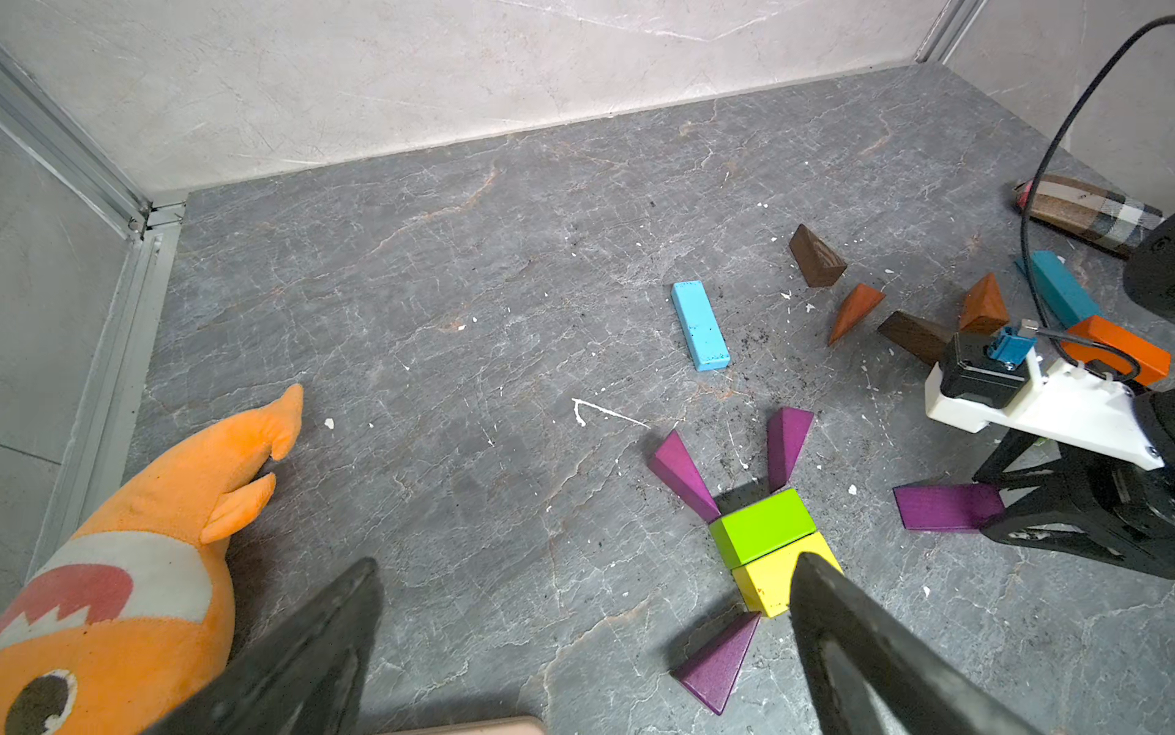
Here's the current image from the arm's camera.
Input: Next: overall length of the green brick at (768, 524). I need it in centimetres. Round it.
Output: About 7 centimetres.
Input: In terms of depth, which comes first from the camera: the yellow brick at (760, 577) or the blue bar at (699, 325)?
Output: The closer one is the yellow brick.
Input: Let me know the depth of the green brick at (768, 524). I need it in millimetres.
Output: Maybe 278 millimetres.
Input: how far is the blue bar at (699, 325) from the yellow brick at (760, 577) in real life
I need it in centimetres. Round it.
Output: 20 centimetres
